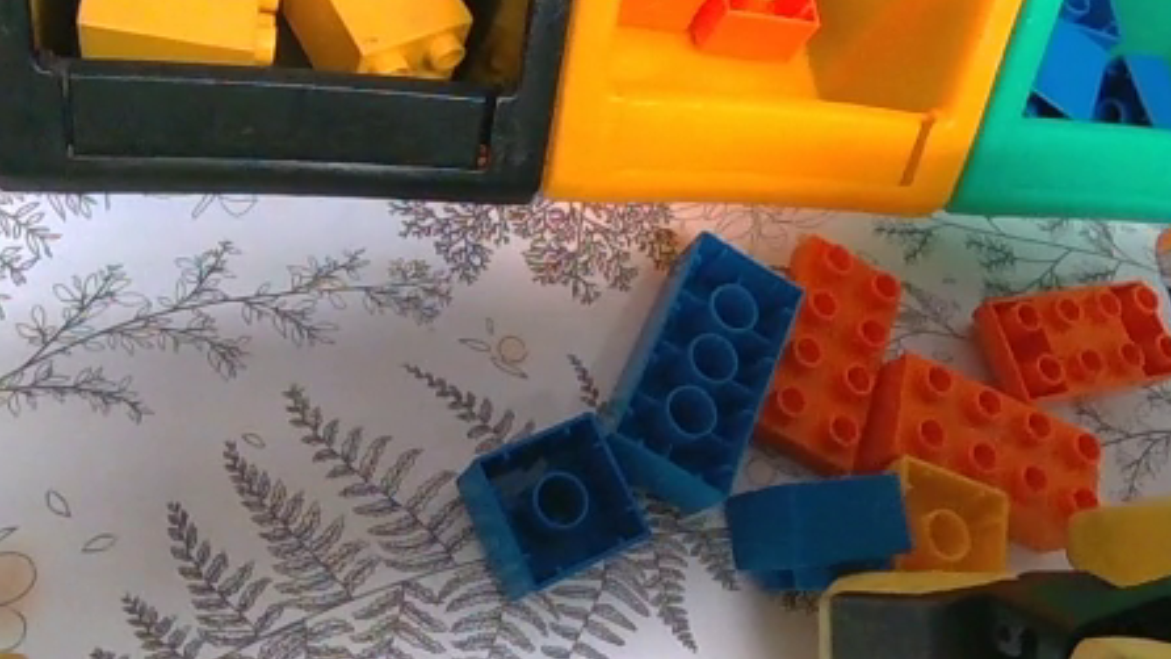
Q: Splitting the picture with one vertical line so the red-orange lego at 817,403 and the blue lego at 550,500 land on different sides, which side gets the blue lego at 550,500: right or left?
A: left
Q: Put a dot at the midpoint of the red-orange lego at 817,403 and the blue lego at 550,500: is the blue lego at 550,500 to the dot's left or right?
A: left
